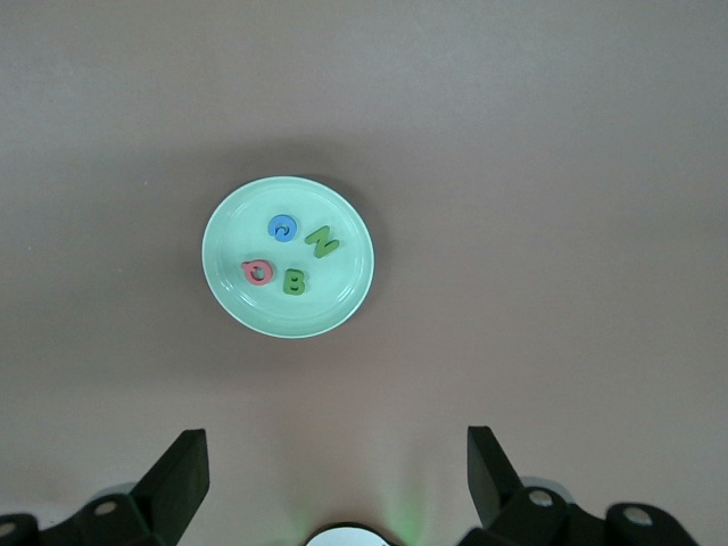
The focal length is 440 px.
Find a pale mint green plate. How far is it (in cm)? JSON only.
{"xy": [322, 298], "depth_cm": 54.9}
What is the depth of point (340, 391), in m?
0.60
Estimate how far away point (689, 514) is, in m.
0.69
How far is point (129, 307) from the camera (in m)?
0.56
